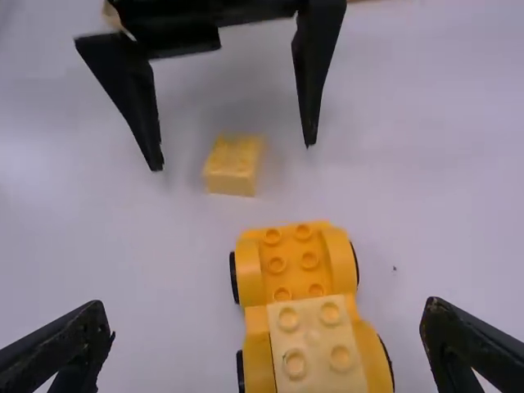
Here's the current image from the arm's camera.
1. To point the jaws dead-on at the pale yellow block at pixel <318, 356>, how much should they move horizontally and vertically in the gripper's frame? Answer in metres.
right 0.019 and down 0.026
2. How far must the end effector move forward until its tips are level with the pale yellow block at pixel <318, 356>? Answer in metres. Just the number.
0.008
